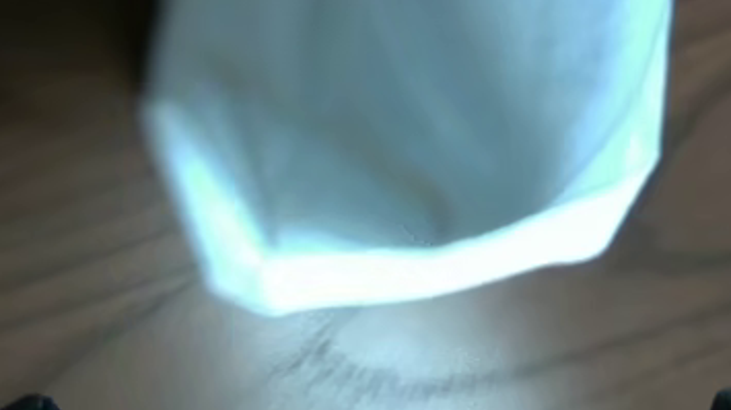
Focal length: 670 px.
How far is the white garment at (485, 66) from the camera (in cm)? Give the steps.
Real span ≈ 13.4 cm
Edges: (153, 66), (664, 66)
Span in pixels = 664 − 153 = 511 px
Distance from the camera = focal length × real span / span in pixels = 670 × 13.4 / 511 = 17.6 cm
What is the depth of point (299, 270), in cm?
17.5
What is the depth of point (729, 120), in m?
0.192
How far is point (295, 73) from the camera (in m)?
0.162
